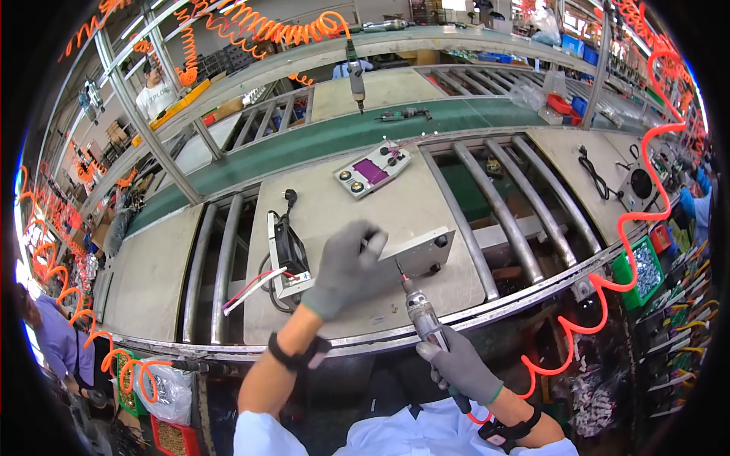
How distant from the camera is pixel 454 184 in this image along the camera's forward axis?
1809 millimetres

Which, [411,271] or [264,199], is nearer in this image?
[411,271]

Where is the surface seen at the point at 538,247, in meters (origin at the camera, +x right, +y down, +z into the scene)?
(0.876, 0.079, 0.996)

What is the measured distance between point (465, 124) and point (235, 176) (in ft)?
3.561

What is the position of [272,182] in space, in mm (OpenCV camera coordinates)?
(-363, -183, 789)

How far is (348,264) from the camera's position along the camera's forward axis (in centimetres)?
30.7

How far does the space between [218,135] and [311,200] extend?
46.01 inches

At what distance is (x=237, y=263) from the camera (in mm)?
1050

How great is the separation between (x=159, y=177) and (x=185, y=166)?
0.708 ft

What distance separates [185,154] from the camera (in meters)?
1.271

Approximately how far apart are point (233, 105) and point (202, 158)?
0.554m

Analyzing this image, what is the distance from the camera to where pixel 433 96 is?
1057 mm

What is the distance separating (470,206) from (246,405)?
6.478 ft

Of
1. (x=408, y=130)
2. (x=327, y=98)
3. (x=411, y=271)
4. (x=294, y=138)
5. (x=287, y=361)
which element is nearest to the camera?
(x=287, y=361)

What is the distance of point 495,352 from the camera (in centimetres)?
106.6

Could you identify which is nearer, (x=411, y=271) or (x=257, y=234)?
(x=411, y=271)

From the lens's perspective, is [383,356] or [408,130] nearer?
[383,356]

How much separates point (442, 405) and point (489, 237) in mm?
628

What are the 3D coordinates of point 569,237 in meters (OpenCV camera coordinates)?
(1.196, 0.027, 1.040)

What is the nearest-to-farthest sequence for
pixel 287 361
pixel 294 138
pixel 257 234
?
pixel 287 361 < pixel 257 234 < pixel 294 138

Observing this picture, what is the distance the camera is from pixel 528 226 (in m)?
0.808

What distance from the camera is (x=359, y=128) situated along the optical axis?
92.5 cm

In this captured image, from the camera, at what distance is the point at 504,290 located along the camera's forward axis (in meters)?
1.107
